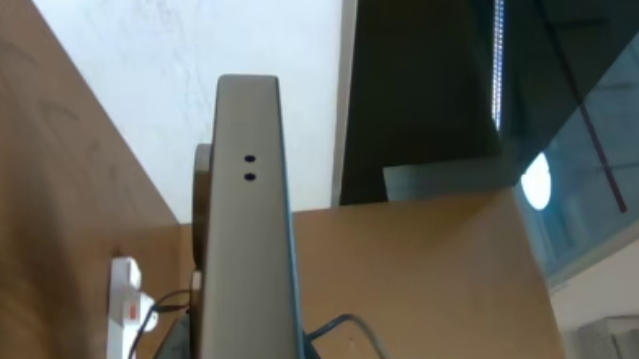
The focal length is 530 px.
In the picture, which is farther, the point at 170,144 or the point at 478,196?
the point at 478,196

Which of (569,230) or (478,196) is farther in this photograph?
(569,230)

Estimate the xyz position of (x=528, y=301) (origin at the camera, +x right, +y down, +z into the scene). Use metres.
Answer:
(0.408, 0.239, 1.117)

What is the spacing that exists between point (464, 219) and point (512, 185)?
0.508ft

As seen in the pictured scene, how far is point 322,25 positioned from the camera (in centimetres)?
69.2

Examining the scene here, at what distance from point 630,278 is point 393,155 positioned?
1.63m

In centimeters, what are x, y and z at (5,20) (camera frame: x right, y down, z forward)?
(-32.2, -16.4, 50.2)

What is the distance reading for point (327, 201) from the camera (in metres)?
1.23

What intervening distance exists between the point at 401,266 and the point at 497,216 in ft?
0.79

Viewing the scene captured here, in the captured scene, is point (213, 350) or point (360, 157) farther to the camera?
point (360, 157)

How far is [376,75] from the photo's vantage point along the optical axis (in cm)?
85.4

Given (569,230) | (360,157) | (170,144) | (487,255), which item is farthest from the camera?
(569,230)

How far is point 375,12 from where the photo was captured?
72.8 cm

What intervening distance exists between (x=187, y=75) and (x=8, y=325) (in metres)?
0.40

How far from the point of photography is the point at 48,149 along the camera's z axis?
0.58 metres

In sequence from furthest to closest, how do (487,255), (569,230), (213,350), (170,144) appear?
1. (569,230)
2. (487,255)
3. (170,144)
4. (213,350)

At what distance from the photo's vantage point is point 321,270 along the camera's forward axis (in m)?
1.17

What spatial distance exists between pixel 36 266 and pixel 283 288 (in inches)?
21.34

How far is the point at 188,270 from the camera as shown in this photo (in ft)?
4.06

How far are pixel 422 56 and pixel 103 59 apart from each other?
474mm

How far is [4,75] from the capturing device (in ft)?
1.61

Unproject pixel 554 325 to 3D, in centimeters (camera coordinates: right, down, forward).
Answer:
(44.7, 28.0, 109.2)

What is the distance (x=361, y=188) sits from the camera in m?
1.18
